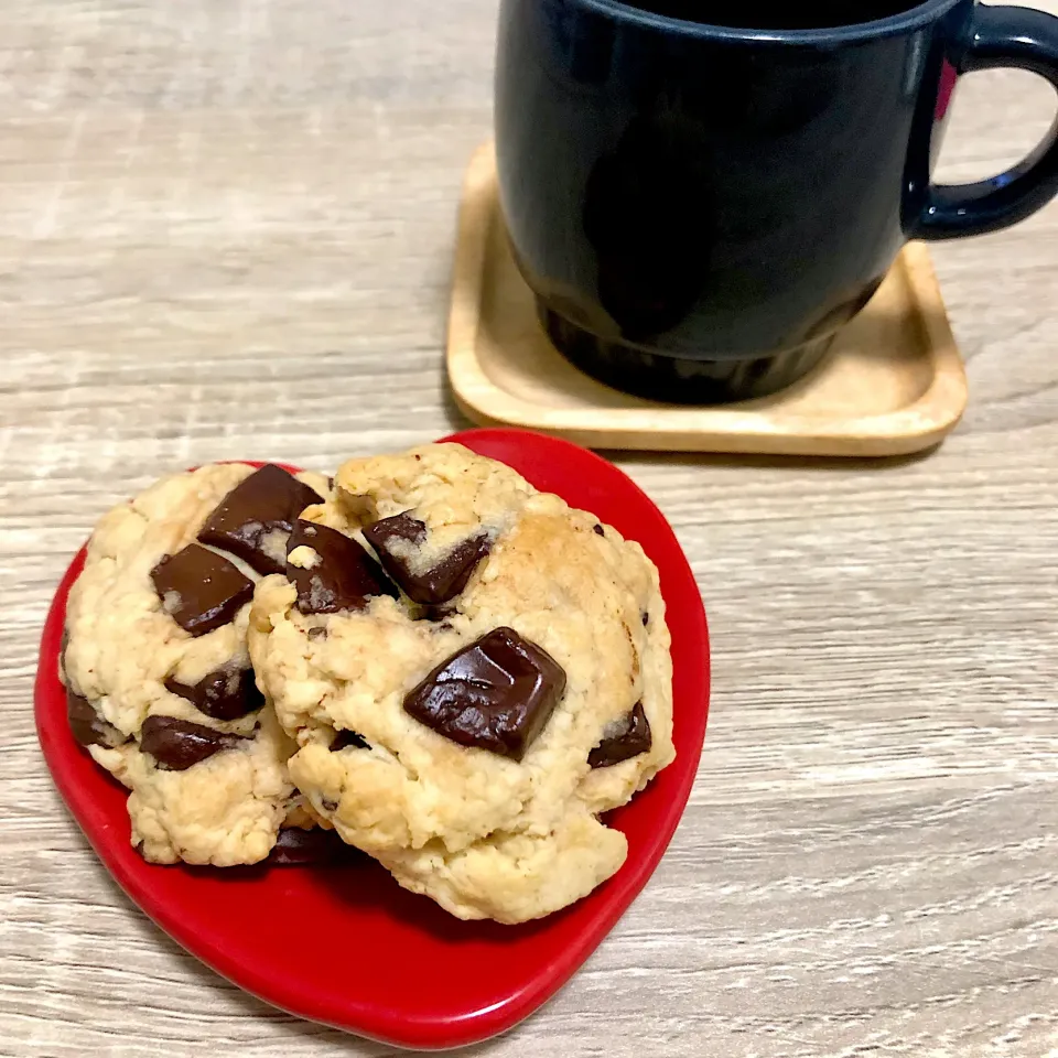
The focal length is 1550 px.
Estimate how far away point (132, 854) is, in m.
0.27
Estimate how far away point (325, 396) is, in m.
0.38
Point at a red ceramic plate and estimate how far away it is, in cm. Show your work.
Pixel: (362, 909)
Edge pixels: (213, 964), (703, 645)
Span in pixels = sqrt((703 - 213)**2 + (964 - 645)**2) = 585 px
Physical span ~ 10.1 cm
Depth = focal length * physical span / span in pixels = 1550 * 10.1 / 585 = 26.8 cm
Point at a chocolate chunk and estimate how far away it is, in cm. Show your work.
Pixel: (490, 694)
Edge pixels: (408, 712), (564, 676)
Span in pixels = sqrt((564 - 408)**2 + (712 - 676)**2) = 160 px
Physical span ~ 2.6 cm
Depth = focal length * physical span / span in pixels = 1550 * 2.6 / 160 = 25.2 cm
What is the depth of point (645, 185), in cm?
30.7
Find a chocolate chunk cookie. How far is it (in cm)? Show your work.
Pixel: (470, 679)
Edge pixels: (380, 457), (559, 907)
Span in pixels = sqrt((559 - 380)**2 + (907 - 457)**2) = 484 px
Physical span ~ 8.2 cm
Depth = focal length * physical span / span in pixels = 1550 * 8.2 / 484 = 26.3 cm
